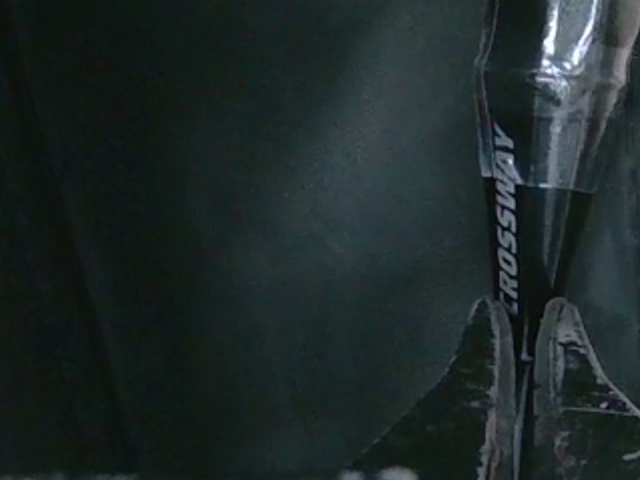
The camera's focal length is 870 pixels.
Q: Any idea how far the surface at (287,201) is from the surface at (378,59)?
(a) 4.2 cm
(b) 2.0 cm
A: a
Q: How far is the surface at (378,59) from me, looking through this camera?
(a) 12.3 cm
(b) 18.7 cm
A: b
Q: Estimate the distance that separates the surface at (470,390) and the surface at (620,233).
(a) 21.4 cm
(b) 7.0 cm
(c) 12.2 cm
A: b
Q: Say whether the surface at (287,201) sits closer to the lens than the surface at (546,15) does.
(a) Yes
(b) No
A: b
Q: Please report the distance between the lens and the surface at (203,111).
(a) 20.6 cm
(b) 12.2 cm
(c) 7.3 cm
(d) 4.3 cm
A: a
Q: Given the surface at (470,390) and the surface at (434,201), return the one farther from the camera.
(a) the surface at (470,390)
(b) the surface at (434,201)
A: b
